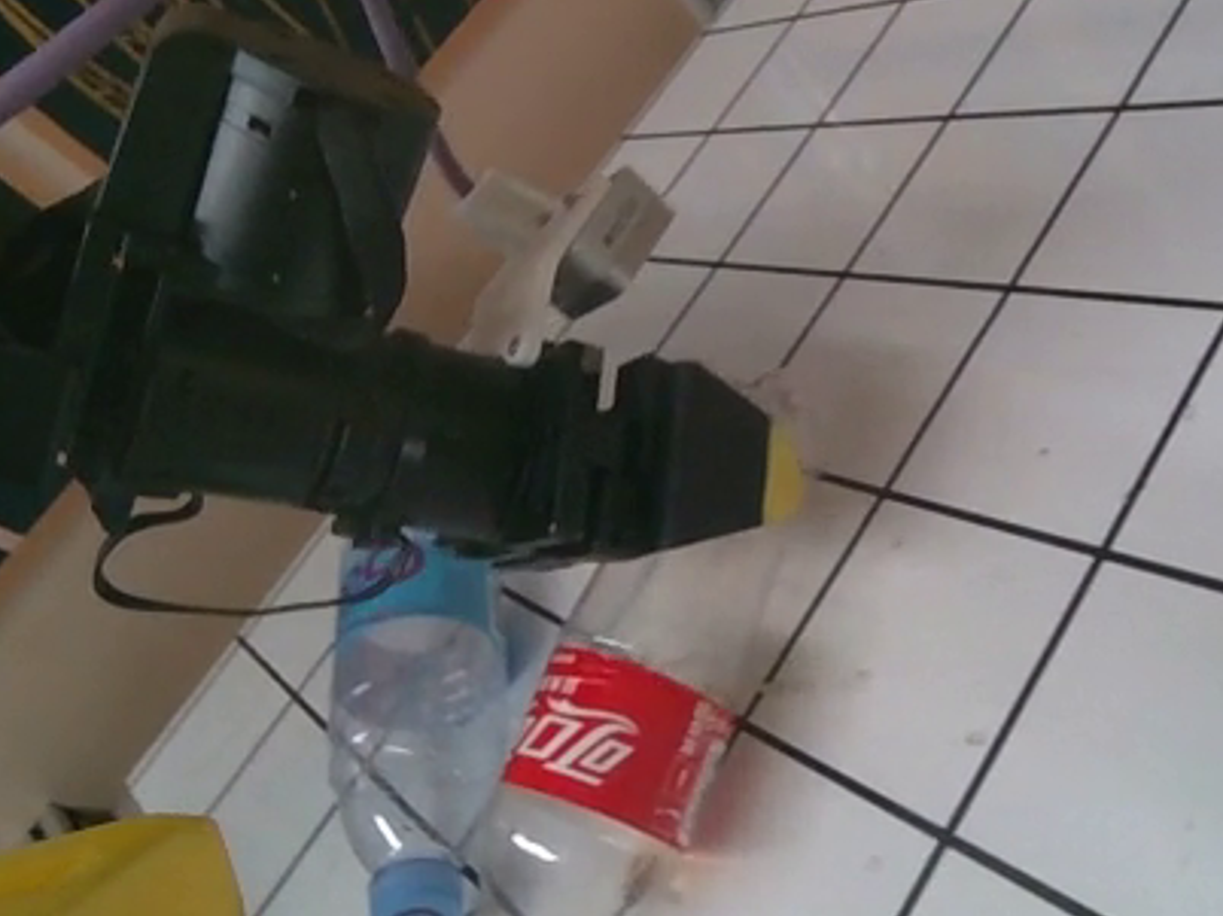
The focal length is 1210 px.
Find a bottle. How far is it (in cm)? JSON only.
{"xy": [640, 616], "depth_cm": 47.4}
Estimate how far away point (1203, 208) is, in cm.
44.5
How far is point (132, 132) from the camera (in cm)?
28.3
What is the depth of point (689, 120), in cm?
77.0
